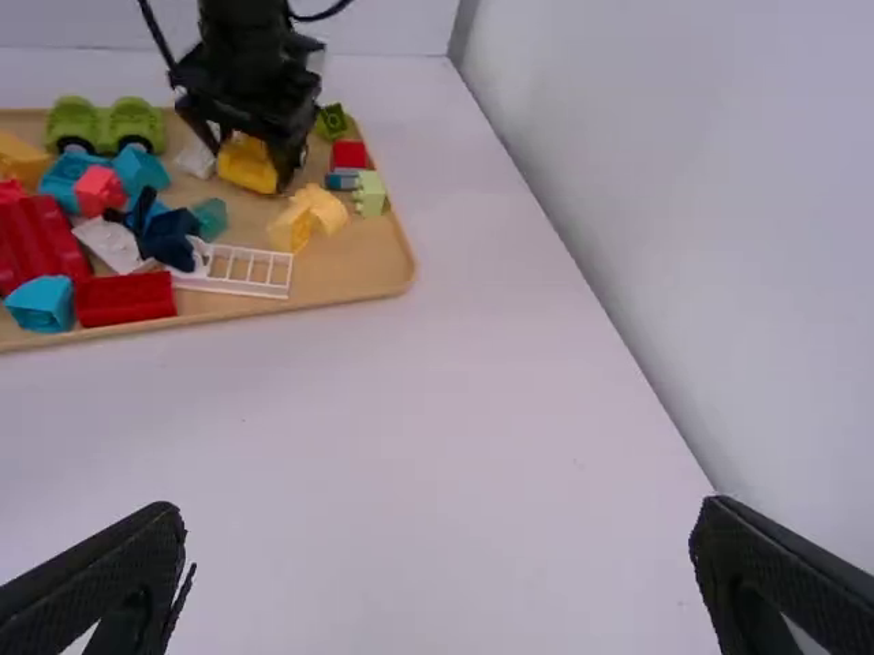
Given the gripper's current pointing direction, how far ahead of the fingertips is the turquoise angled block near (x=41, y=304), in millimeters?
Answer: 262 millimeters
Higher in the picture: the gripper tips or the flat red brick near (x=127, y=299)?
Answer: The flat red brick near (x=127, y=299)
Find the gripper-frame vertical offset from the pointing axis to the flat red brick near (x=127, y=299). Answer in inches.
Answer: 2.9 inches down
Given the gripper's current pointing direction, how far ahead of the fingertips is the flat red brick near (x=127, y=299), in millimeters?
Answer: 290 millimeters
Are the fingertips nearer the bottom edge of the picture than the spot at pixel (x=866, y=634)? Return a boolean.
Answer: False
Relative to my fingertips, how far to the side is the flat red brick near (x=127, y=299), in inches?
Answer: 9.0 inches to the left
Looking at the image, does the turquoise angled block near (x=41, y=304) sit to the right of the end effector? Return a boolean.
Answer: False
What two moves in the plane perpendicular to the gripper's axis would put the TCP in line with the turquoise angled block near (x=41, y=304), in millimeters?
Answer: 273 millimeters to the left and 67 millimeters down
